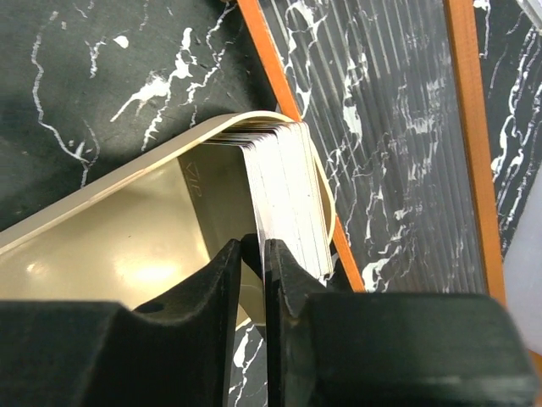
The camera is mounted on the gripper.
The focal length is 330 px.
* **straight-line distance the spot at pixel (455, 197) to the spot at pixel (93, 23) (centimetres):** 33
* **the spot at pixel (348, 257) depth (from camera) (centimetres):** 26
* **the spot at pixel (336, 41) depth value (centimetres):** 22
* **the spot at pixel (253, 182) depth value (centimetres):** 14
